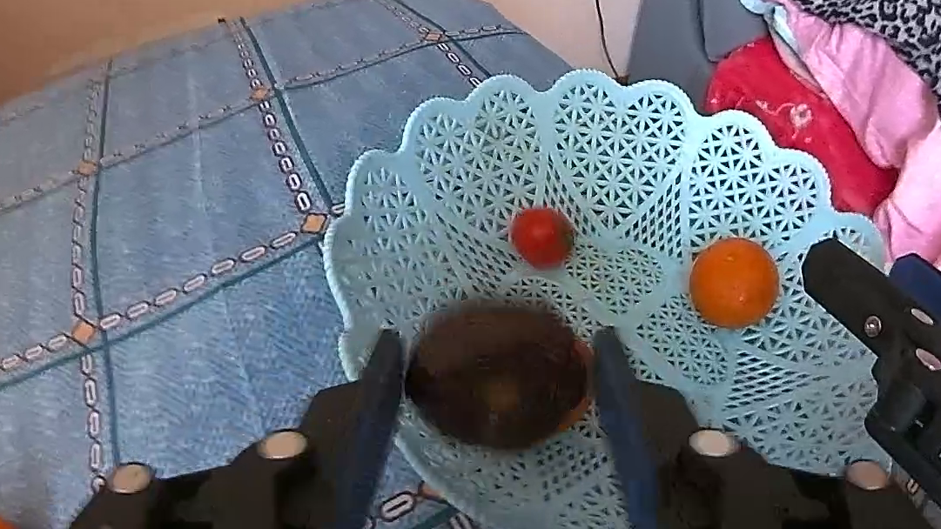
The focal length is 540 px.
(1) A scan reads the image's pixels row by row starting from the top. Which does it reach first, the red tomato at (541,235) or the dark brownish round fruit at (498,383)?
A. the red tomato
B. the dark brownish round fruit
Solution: A
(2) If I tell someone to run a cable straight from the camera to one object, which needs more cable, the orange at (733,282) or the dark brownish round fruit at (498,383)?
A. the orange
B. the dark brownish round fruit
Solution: A
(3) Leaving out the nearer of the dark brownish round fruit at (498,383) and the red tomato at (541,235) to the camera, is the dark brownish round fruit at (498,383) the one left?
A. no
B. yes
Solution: A
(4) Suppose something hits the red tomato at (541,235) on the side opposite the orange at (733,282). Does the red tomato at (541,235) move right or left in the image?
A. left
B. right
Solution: B
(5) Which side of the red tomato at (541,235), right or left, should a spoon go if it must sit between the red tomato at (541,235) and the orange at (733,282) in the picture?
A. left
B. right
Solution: B
